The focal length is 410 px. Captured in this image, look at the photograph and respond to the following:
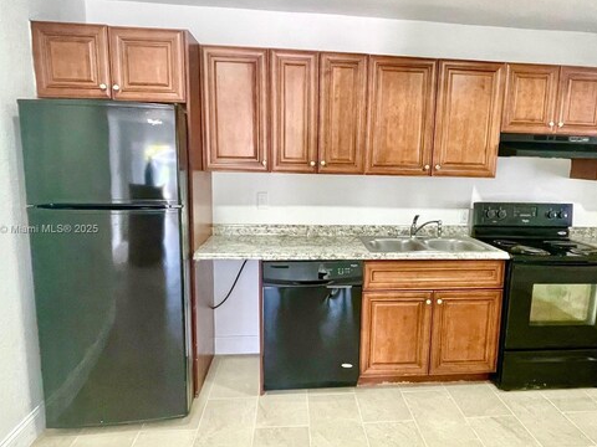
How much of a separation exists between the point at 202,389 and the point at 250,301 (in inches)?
27.4

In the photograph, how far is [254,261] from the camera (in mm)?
3066

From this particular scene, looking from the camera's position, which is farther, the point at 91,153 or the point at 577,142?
the point at 577,142

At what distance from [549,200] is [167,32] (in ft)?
9.51

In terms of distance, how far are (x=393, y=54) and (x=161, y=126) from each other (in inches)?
67.4

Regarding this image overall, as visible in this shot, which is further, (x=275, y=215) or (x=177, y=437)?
(x=275, y=215)

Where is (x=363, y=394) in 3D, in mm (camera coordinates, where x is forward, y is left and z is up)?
(2609, -427, -1104)

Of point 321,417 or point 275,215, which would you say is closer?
point 321,417

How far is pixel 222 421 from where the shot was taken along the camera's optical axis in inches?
94.4

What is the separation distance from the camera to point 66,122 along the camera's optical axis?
2110 mm

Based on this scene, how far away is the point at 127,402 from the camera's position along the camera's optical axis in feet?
7.65

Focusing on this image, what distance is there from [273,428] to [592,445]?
1742 mm

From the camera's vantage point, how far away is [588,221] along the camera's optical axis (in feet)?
10.2

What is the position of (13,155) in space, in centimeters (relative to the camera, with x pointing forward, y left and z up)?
(215, 137, 33)

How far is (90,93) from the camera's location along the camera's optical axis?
7.76 feet

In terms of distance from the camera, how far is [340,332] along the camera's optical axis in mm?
2556

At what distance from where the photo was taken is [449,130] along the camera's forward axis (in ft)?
8.65

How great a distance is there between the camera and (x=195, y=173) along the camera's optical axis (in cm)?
250

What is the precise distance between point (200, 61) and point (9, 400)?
206cm

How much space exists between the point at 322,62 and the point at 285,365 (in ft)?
6.27

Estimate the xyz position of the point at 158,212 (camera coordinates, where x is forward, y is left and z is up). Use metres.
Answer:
(2.18, 0.70, 0.05)
